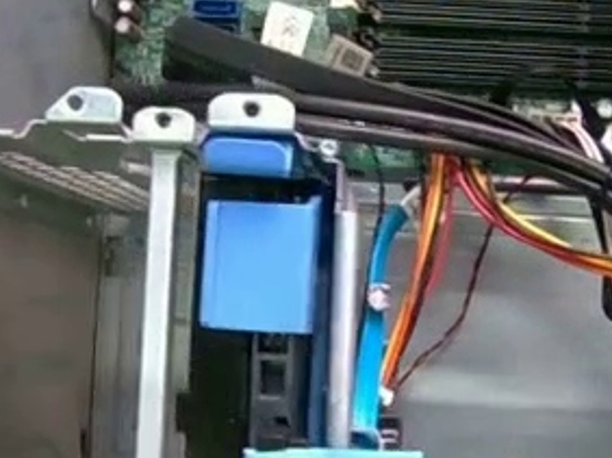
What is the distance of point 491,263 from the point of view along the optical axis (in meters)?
0.328

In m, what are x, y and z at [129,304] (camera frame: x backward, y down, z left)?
(-0.336, 0.030, 0.067)

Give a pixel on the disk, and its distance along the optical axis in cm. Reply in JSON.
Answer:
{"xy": [261, 415], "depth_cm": 17.8}

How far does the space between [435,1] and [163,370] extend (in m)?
0.194

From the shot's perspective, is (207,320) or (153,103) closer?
(207,320)

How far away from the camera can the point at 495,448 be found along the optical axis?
12.57 inches

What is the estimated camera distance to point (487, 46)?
31.3 cm

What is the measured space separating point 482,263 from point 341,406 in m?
0.159

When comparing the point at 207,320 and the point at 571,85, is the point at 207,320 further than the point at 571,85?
No

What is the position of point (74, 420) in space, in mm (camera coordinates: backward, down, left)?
(-308, 68, 81)

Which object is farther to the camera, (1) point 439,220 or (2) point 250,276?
(1) point 439,220

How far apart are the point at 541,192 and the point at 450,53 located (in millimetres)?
63

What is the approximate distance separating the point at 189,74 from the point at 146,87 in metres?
0.014

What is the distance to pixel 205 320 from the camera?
0.175 m

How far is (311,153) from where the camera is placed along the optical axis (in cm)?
18.4

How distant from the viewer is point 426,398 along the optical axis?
12.76 inches

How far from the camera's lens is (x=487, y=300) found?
0.327 metres

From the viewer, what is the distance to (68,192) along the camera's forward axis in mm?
273
